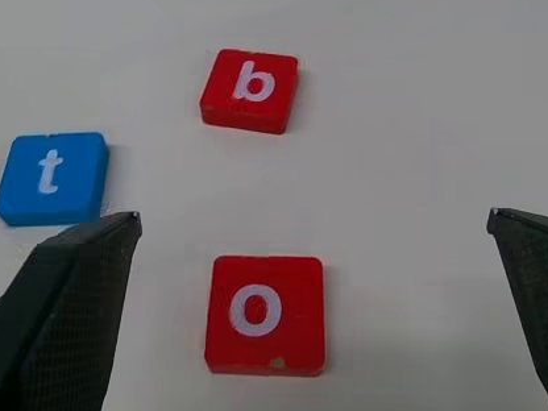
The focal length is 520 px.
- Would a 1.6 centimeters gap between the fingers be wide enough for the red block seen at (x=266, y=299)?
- No.
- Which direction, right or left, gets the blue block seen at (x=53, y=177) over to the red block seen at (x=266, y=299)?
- Right.
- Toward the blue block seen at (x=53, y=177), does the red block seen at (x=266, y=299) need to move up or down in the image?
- Up.
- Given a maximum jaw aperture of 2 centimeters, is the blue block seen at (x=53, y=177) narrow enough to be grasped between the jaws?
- No.
